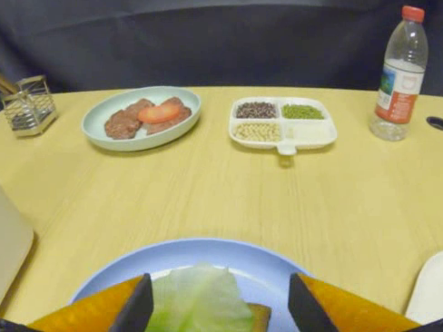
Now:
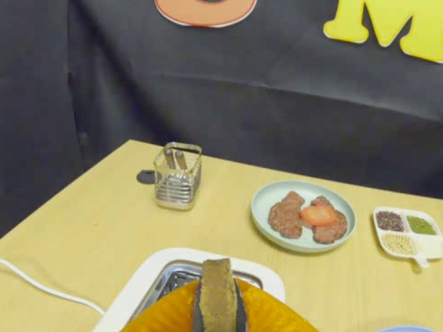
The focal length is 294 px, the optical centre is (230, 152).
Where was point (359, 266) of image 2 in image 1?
[197, 162]
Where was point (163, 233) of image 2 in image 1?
[12, 157]
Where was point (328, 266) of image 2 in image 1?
[155, 164]
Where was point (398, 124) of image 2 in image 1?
[275, 20]
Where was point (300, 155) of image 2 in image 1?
[177, 74]
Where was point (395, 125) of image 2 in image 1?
[271, 21]
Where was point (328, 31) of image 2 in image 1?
out of view
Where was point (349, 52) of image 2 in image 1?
out of view
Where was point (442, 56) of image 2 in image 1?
out of view
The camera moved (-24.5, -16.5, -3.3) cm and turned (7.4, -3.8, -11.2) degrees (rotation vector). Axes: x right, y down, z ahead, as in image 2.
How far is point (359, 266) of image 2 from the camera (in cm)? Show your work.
Same point in image 1: (197, 162)
Lens distortion: too large to triangulate
Depth ≈ 42.7 cm
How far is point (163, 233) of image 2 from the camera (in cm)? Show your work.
Same point in image 1: (12, 157)
Lens distortion: too large to triangulate
Depth ≈ 46.9 cm
